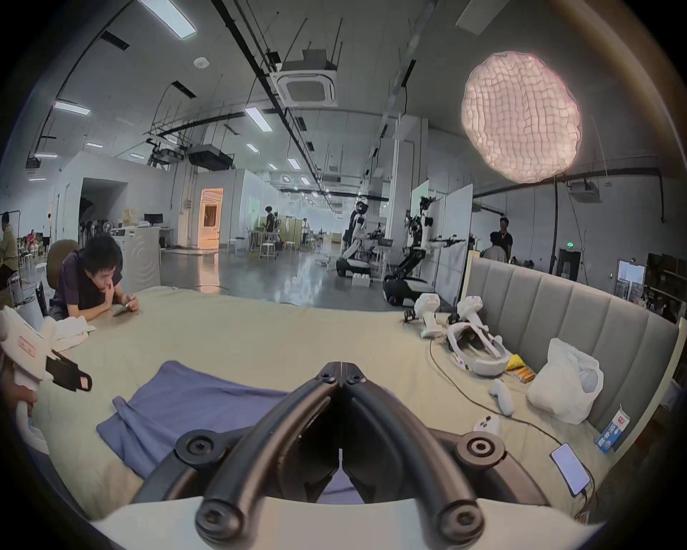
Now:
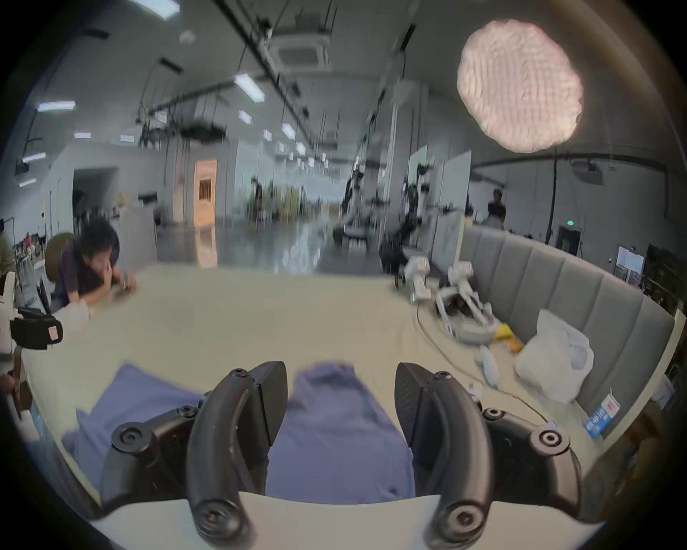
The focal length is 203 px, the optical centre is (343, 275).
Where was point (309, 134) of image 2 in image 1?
[313, 166]
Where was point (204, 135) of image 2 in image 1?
[212, 162]
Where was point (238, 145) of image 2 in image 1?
[244, 174]
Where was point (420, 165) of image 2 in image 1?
[423, 198]
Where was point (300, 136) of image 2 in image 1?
[304, 168]
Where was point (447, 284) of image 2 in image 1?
[456, 318]
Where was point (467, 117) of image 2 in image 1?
[471, 151]
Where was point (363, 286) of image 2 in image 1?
[372, 321]
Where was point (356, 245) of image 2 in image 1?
[359, 277]
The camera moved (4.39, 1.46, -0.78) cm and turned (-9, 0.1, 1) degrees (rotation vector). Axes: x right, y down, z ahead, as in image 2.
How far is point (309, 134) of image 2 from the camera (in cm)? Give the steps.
In image 1: (313, 166)
Lens distortion: too large to triangulate
Depth by eye ~ 578.9 cm
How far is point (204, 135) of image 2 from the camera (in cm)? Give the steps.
In image 1: (212, 162)
Lens distortion: too large to triangulate
Depth by eye ~ 449.3 cm
